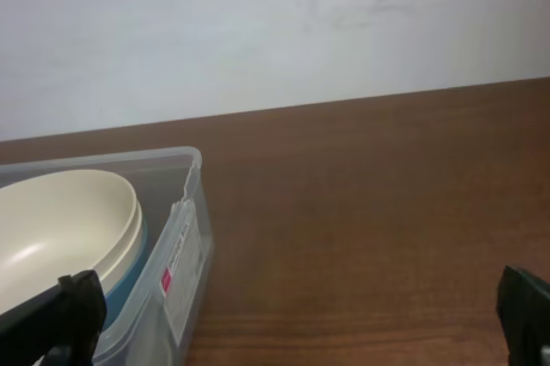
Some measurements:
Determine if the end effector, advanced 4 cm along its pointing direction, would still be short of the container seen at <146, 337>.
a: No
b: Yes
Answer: b
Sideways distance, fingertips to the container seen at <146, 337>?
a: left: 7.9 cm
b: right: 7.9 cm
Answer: a
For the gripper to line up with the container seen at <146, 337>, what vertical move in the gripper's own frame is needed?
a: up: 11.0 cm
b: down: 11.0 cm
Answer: b
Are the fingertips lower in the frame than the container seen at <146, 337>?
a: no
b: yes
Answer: a
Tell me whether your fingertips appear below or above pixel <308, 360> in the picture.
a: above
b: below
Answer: a
